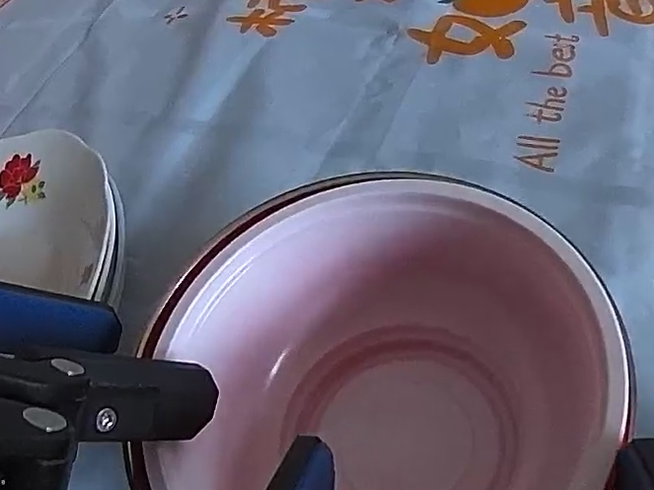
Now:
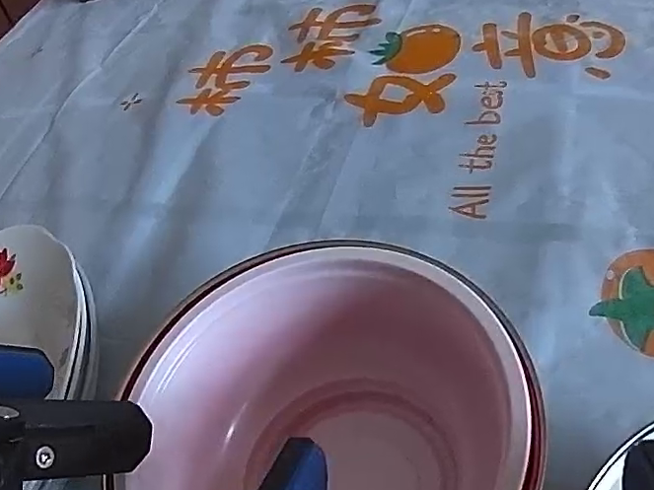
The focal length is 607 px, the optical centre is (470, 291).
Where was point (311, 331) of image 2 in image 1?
[374, 269]
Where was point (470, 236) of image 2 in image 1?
[535, 188]
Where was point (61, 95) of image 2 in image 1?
[100, 5]
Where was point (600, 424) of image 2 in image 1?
out of view
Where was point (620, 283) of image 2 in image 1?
out of view
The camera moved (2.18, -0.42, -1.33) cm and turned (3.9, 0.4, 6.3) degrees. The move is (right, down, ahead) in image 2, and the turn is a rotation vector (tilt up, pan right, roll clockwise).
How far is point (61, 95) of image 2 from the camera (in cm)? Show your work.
Match in image 1: (100, 5)
Lens distortion: too large to triangulate
Depth by eye ≈ 39.4 cm
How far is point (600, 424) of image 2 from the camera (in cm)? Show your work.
Match in image 1: out of view, so can't triangulate
Depth by eye ≈ 20.7 cm
